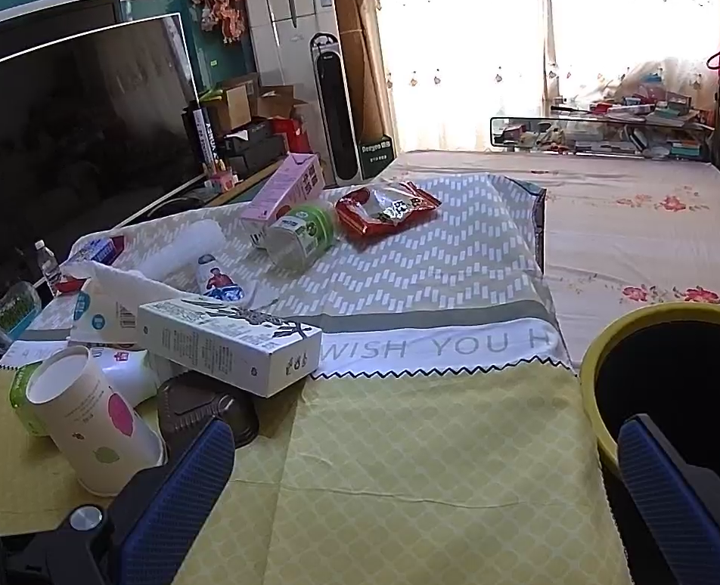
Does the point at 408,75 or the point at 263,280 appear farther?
the point at 408,75

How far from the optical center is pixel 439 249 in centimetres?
45.1

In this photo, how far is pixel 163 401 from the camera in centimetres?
28.9

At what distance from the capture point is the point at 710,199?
154.5 cm

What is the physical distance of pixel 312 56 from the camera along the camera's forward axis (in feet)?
7.623

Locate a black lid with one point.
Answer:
(206,413)

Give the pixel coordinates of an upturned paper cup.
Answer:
[89,421]

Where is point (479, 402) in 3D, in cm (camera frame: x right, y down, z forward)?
(7.3, 6.9, 27.7)

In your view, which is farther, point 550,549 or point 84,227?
point 84,227

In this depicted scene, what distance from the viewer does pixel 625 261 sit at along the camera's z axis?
1287mm

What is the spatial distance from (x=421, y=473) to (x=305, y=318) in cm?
18.5

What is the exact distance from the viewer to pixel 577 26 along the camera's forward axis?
2158 millimetres

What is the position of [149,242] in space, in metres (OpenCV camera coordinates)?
(-0.299, -0.069, 0.607)

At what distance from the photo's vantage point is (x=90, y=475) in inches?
9.78

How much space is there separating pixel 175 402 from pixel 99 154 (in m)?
1.837

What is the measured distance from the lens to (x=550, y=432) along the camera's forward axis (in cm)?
24.6

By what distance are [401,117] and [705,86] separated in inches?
76.92

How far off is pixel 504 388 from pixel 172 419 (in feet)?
0.697

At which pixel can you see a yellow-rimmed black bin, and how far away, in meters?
(709,406), 0.366 meters

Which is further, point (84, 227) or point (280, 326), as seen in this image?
point (84, 227)

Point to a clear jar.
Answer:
[299, 236]

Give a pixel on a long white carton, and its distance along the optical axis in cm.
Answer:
(229,338), 27.3 cm

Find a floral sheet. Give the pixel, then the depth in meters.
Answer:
(641, 243), 1.347 meters
